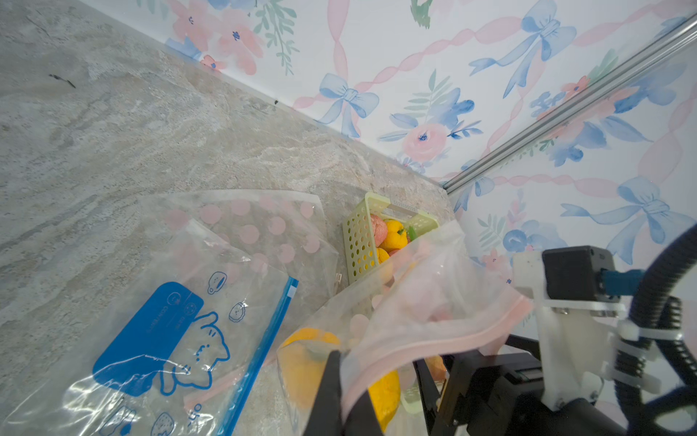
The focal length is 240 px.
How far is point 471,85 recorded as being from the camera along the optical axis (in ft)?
1.87

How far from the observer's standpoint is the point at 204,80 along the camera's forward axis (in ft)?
1.35

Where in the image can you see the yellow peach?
[301,362]

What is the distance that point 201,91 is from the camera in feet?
1.31

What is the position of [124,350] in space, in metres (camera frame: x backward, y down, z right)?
(-0.220, 0.109, -0.198)

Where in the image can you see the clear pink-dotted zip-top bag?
[433, 298]

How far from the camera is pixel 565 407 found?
150 mm

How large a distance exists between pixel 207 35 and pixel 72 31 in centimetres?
16.7

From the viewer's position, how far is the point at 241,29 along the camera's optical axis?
0.41 m

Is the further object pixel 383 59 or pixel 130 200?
pixel 383 59

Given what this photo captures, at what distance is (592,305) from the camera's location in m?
0.14

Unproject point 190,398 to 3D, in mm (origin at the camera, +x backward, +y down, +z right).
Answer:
(-238, 162, -150)

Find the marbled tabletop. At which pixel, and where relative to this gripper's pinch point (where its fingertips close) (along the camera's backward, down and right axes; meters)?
(151, 132), offset (-0.226, -0.160, -0.254)

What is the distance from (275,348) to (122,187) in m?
0.25

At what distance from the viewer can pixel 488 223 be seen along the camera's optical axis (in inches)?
29.77

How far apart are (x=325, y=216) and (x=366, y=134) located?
299 mm

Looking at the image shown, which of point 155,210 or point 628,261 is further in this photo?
point 628,261

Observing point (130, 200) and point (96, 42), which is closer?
point (130, 200)

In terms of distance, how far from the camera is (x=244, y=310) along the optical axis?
0.981 ft

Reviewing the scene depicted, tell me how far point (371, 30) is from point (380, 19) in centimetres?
2.3
